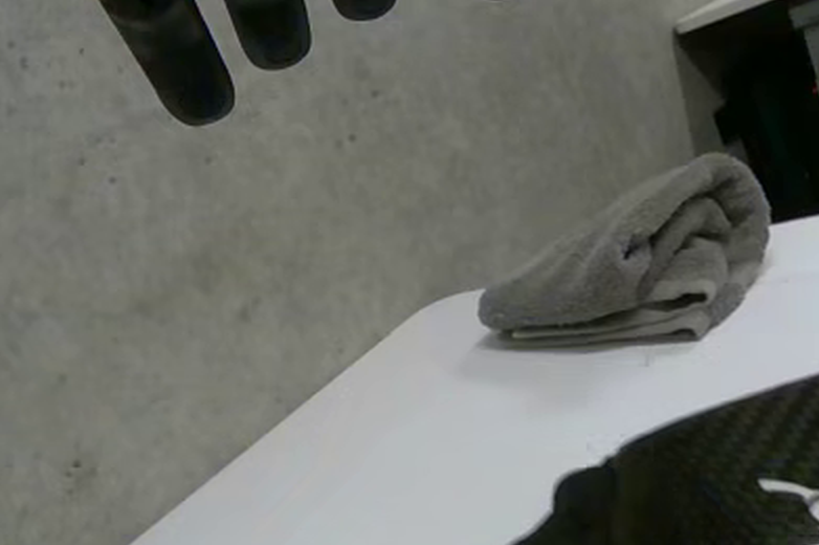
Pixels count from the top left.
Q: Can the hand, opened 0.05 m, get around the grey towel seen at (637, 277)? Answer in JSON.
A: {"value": false}
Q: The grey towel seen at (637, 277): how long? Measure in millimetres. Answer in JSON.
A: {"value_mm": 204}
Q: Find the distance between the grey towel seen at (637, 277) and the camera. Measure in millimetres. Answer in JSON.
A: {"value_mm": 575}
